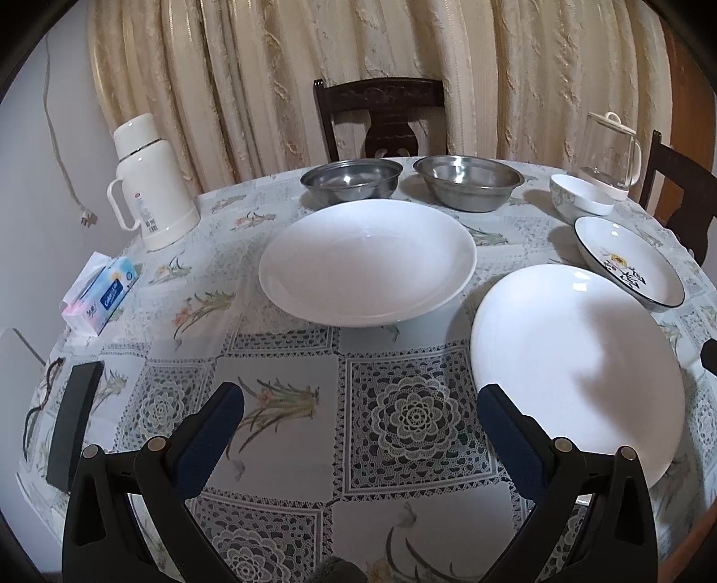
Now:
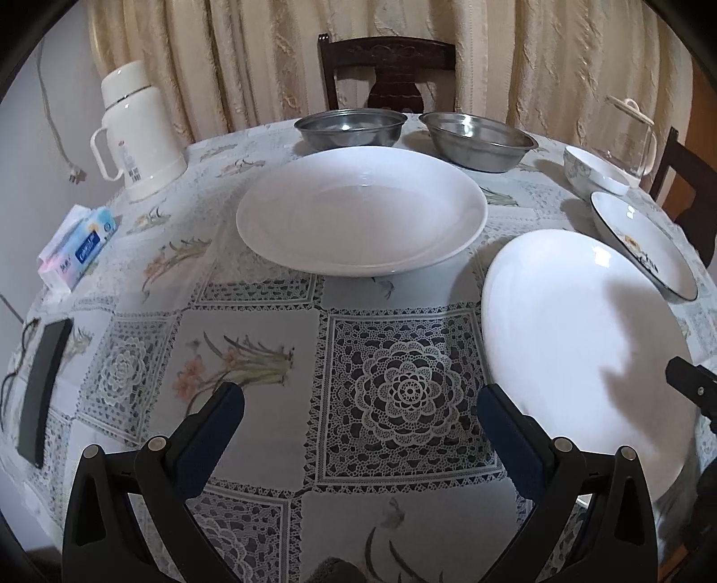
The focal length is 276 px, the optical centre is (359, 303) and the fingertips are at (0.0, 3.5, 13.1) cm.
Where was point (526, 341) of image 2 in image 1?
[513, 368]
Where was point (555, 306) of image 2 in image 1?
[539, 334]
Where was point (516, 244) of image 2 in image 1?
[503, 283]
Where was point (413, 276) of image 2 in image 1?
[415, 322]
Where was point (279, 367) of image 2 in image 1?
[308, 403]
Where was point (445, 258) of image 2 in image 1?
[442, 304]
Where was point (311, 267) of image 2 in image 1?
[328, 319]
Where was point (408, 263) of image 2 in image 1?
[410, 312]
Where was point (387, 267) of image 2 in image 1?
[393, 316]
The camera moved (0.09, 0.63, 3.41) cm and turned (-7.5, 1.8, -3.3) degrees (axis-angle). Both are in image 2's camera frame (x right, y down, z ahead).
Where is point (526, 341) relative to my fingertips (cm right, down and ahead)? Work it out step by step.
Same point in image 1: (513, 368)
Lens distortion: too large to triangulate
Depth ≈ 13.5 cm
Right of the camera ≈ 9.5 cm
Down from the camera ≈ 2.2 cm
Offset = (right, down, depth) - fingertips = (9.5, 2.2, 13.5) - (0.0, 3.5, 13.1) = (9.5, -1.3, 0.4) cm
If I closed now, would that point be between the fingertips? no
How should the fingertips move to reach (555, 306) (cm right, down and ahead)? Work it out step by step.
Same point in image 1: (539, 334)
Lens distortion: too large to triangulate
Depth ≈ 15.1 cm
Right of the camera ≈ 13.1 cm
Down from the camera ≈ 0.2 cm
Offset = (right, down, depth) - fingertips = (13.1, 0.2, 15.1) - (0.0, 3.5, 13.1) = (13.1, -3.3, 2.0) cm
If I closed now, would that point be between the fingertips? no
